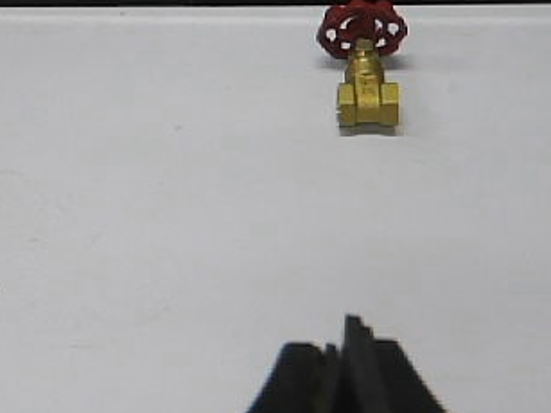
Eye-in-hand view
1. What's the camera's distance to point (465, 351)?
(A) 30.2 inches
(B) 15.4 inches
(B) 15.4 inches
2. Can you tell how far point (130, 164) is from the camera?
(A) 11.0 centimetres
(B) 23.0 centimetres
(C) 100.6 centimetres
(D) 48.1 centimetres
(D) 48.1 centimetres
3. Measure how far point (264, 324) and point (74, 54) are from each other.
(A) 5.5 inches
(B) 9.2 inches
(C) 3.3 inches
(B) 9.2 inches
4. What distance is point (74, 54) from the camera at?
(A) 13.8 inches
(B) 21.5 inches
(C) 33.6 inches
(B) 21.5 inches
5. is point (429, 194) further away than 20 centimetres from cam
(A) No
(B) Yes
(B) Yes
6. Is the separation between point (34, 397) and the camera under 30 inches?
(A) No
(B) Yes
(B) Yes
